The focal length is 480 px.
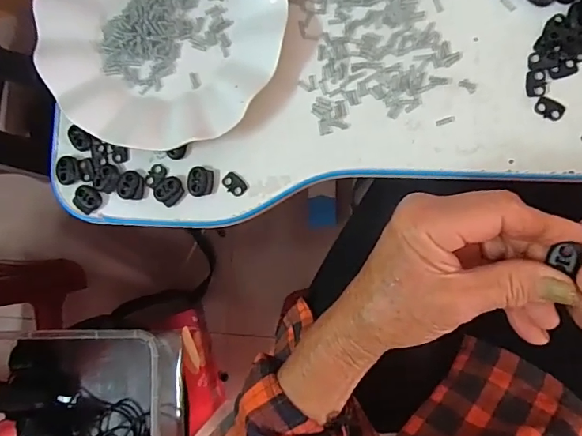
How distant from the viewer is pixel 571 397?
0.417m

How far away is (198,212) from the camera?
35.2cm

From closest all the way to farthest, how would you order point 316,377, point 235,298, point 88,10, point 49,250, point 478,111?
point 316,377 < point 478,111 < point 88,10 < point 235,298 < point 49,250

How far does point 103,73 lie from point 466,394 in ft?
1.328

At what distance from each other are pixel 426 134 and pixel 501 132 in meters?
0.051

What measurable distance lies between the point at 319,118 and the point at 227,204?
93 mm

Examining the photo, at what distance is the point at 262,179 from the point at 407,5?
0.539ft

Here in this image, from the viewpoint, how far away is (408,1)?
1.131ft

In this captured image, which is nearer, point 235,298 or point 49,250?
point 235,298

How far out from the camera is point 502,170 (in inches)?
12.92

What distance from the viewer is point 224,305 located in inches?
41.03

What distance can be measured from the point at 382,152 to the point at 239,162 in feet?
0.343

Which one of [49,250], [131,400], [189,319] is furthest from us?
[49,250]

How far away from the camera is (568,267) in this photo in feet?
0.790

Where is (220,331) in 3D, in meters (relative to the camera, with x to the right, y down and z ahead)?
(-0.154, 0.247, 1.038)

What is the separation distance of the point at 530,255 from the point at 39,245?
46.11 inches

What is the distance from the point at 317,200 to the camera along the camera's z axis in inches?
39.45

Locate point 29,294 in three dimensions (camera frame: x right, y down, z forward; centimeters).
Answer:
(-53.5, 15.6, 97.7)

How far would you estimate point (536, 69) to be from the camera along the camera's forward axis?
0.327 m

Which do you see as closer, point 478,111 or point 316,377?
point 316,377

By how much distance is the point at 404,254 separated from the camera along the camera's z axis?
24.9 cm

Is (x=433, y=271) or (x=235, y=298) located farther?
(x=235, y=298)

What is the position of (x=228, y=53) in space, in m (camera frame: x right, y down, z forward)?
(-0.047, -0.124, 0.358)
